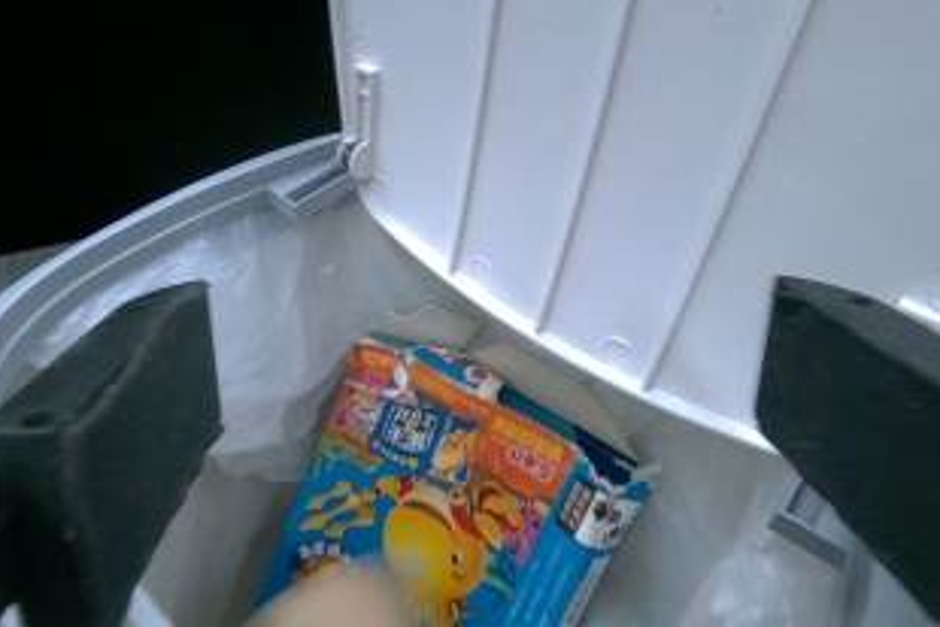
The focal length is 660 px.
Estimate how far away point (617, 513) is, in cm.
21.3
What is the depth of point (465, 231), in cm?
19.0
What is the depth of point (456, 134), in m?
0.178
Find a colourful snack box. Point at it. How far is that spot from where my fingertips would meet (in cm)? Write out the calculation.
Where the fingertips would meet: at (480, 314), depth ~ 11.2 cm
Colourful snack box: at (471, 483), depth ~ 23.4 cm
Forward = object depth - fingertip depth = 23.4 - 11.2 = 12.2 cm
Right of the fingertips ~ 0.7 cm
Down from the fingertips ~ 6.9 cm
Distance = sqrt(forward**2 + right**2 + down**2) = sqrt(12.2**2 + 0.7**2 + 6.9**2) = 14.0 cm
